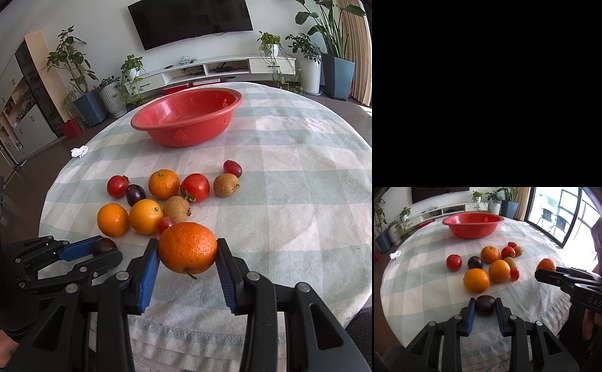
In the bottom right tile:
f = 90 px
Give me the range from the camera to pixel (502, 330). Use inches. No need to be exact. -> Approximately 3 inches.
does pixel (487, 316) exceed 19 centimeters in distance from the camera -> no
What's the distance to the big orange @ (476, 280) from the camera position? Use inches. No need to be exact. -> Maybe 5 inches.
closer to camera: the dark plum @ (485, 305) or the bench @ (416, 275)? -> That's the dark plum.
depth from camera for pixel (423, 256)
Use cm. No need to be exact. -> Estimated at 18 centimeters.
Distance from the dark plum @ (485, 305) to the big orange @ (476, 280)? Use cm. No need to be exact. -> I get 4 centimeters.
